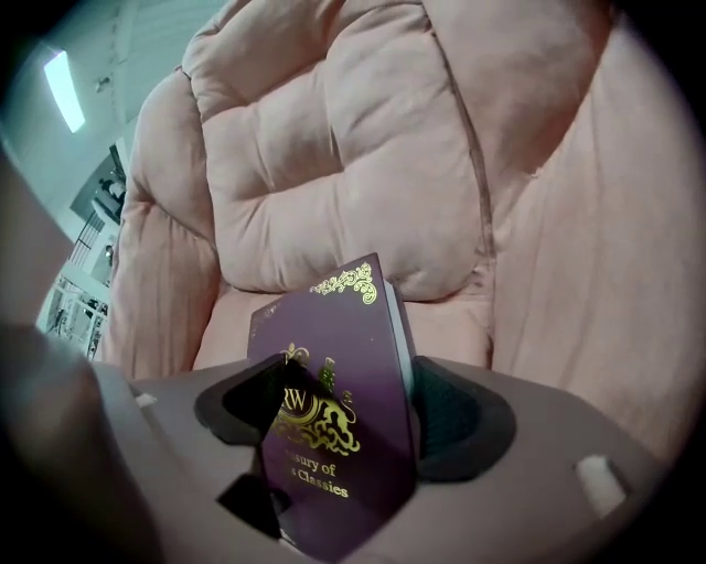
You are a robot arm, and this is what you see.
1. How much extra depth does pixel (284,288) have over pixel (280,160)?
Approx. 0.051 m.
